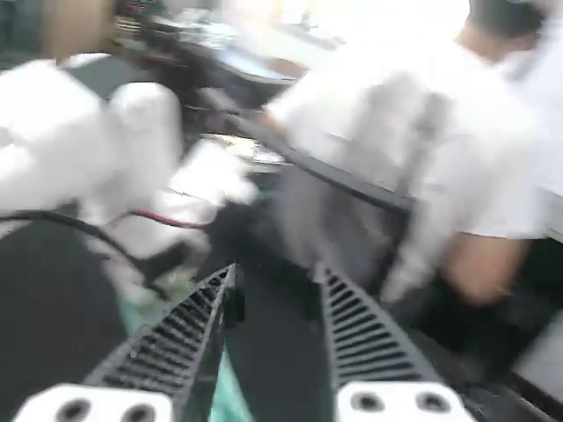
Quick one: depth of point x=179, y=386?
1) 0.049 m 2) 0.082 m
Answer: 2)
how far away is point x=112, y=332 from the camera in this shot
1) 0.667 m 2) 0.426 m
Answer: 2)
Who is nearer to the camera, point x=555, y=74 or point x=289, y=363?
1) point x=289, y=363 2) point x=555, y=74
Answer: 1)
camera distance: point x=23, y=310 less than point x=262, y=41?
1) Yes 2) No
Answer: 1)
how far is it point x=179, y=386 to point x=262, y=41
1) 1.465 m 2) 0.950 m 3) 2.258 m
Answer: 3)
Depth to point x=51, y=355, please.
1) 0.654 m 2) 1.116 m 3) 0.384 m 4) 1.903 m
Answer: 3)
Give the 3D distance separating point x=23, y=310 and point x=289, y=363.
1) 0.290 m 2) 0.563 m
Answer: 1)
In the actual world, point x=51, y=355 is how far from point x=555, y=74?
1) 2.270 m 2) 1.564 m 3) 3.295 m
Answer: 2)
